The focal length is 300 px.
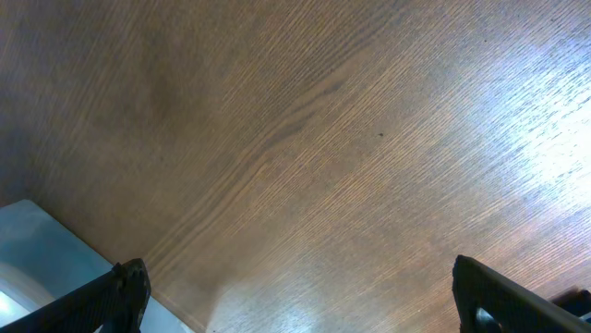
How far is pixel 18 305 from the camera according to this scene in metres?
0.298

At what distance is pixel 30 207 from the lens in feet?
1.165

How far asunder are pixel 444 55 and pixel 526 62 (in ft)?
0.205

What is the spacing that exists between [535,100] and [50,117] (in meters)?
0.474

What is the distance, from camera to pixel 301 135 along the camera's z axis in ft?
0.939

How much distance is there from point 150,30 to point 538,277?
0.448 metres

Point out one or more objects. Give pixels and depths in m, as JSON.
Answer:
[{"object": "table", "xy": [545, 102], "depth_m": 0.242}]

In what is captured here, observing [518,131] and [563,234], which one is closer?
[518,131]

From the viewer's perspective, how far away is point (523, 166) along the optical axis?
0.263 meters

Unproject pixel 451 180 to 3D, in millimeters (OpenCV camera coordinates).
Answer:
(148, 14, 278)

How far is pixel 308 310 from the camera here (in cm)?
36.3

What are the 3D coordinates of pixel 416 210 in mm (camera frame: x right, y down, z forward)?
(122, 44, 294)

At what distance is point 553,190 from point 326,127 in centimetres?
21.1

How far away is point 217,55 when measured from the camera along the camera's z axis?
272 millimetres

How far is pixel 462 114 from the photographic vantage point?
10.08 inches

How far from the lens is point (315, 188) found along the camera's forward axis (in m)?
0.304

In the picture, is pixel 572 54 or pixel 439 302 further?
pixel 439 302

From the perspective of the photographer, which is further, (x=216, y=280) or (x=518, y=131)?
(x=216, y=280)
